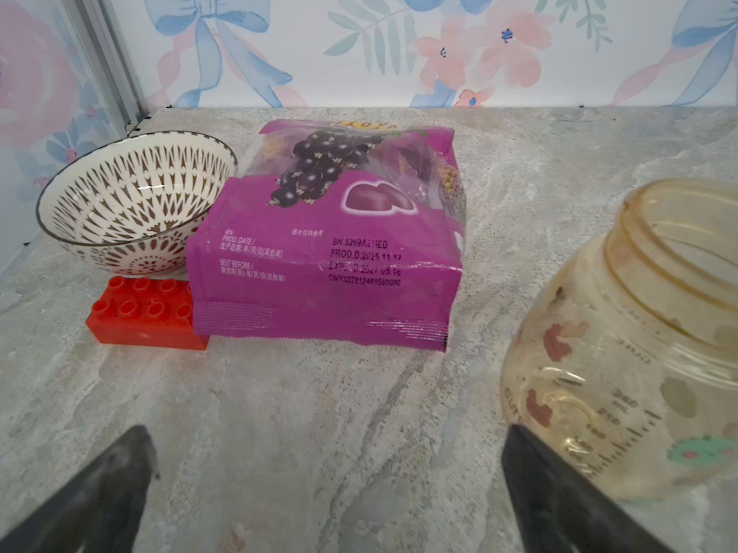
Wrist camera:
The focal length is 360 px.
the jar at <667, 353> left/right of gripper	right
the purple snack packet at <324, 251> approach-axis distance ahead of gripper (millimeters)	83
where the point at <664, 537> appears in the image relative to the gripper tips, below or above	below
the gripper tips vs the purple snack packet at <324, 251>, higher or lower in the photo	lower
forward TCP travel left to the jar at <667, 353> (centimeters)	1.7
